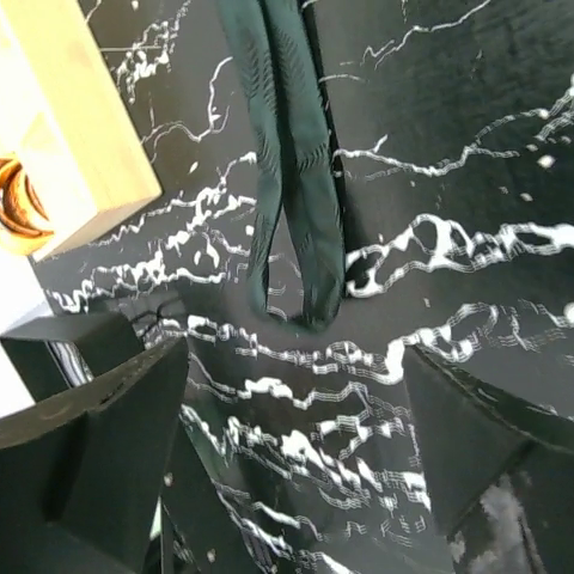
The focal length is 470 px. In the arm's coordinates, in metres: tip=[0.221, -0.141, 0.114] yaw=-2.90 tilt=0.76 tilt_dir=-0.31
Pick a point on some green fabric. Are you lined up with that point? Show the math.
Green fabric: at (264, 30)
Spot straight below the gripper: (433, 252)
Offset right in the image: about -0.102 m
Offset up in the image: about 0.092 m
Image right, in the arm's axes = (cos(yaw), sin(yaw)) = (cos(-2.90), sin(-2.90)) = (-0.971, -0.239)
Image up, in the arm's axes = (-sin(yaw), cos(yaw)) = (0.239, -0.971)
Move = offset right * image right + offset up * image up = -0.102 * (-0.971, -0.239) + 0.092 * (0.239, -0.971) = (0.121, -0.065) m
Goal = tip + move = (0.221, -0.141) + (0.121, -0.065) = (0.342, -0.206) m
Length of the move = sqrt(0.121^2 + (-0.065)^2) = 0.137 m
Lined up (within 0.02 m)? 0.137 >= 0.02, so no
